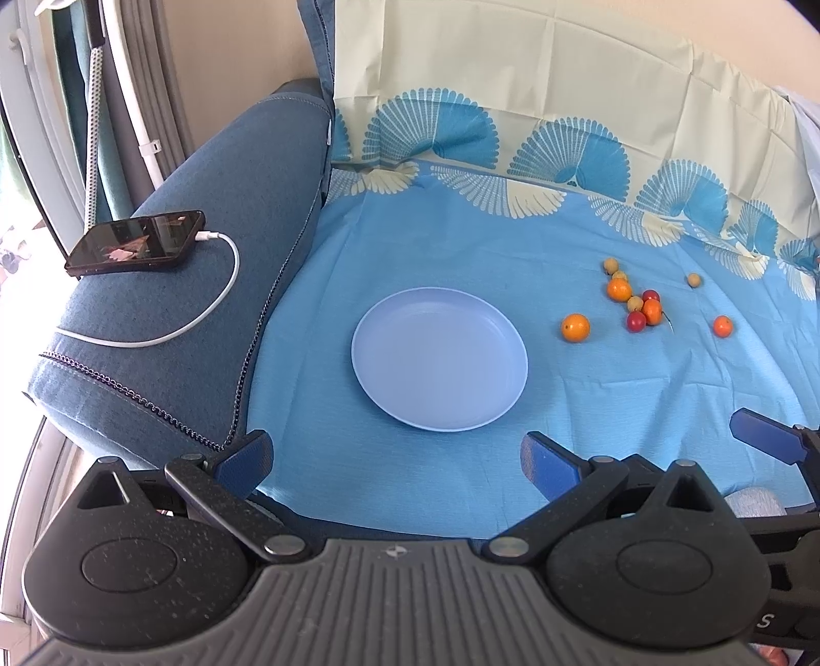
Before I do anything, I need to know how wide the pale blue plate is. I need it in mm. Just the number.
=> 192
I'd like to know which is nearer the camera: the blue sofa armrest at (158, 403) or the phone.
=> blue sofa armrest
